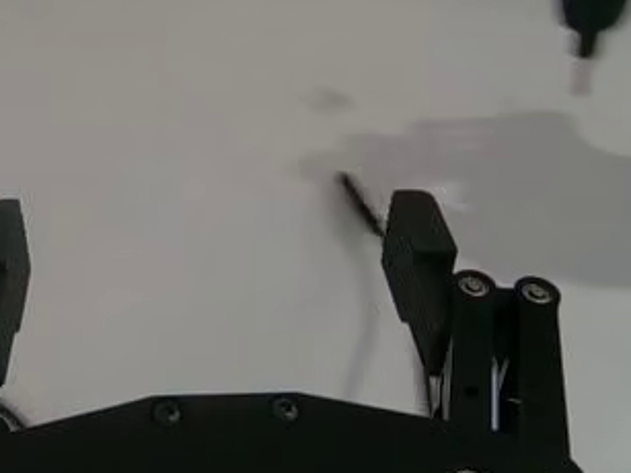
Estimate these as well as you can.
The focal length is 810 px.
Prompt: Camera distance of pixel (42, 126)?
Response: 42.7 cm

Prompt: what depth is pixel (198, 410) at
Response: 11.5 cm

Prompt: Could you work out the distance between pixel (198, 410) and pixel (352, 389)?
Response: 19.6 cm

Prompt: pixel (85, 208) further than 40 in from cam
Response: No

